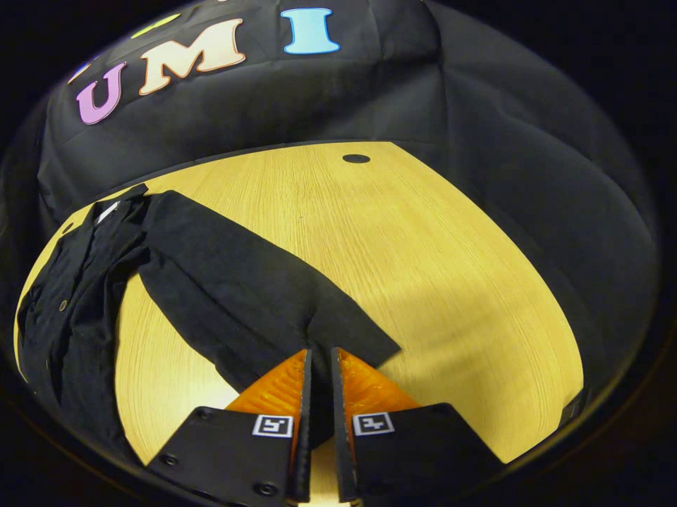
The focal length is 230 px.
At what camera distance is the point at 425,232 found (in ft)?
0.824

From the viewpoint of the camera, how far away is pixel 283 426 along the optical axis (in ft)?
0.182

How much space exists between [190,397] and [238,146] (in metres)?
0.799

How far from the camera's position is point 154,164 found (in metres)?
0.553

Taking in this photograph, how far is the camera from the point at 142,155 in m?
0.507

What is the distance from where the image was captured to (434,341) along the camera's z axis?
15.7cm

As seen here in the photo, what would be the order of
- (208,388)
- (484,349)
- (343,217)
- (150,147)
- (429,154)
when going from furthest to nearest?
(429,154), (150,147), (343,217), (484,349), (208,388)

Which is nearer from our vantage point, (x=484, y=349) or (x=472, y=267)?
(x=484, y=349)

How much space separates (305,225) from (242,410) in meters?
0.220

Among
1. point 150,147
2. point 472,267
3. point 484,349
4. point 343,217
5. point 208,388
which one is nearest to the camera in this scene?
point 208,388

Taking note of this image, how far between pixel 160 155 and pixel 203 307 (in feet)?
2.466

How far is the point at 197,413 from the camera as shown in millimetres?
52

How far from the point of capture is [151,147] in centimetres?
50.8

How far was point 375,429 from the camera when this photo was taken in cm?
5.5

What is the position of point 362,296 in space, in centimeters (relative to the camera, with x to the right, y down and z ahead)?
(2.1, 4.0, 18.9)

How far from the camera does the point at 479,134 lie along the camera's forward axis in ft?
1.879

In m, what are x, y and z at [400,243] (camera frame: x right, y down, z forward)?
(0.065, -0.012, 0.237)

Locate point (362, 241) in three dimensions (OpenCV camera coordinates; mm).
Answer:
(25, -14, 238)

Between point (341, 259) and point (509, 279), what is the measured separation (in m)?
0.191

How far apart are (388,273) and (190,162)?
2.560 feet

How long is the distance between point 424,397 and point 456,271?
0.453 ft

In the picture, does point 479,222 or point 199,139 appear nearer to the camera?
point 479,222

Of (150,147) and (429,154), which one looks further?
(429,154)
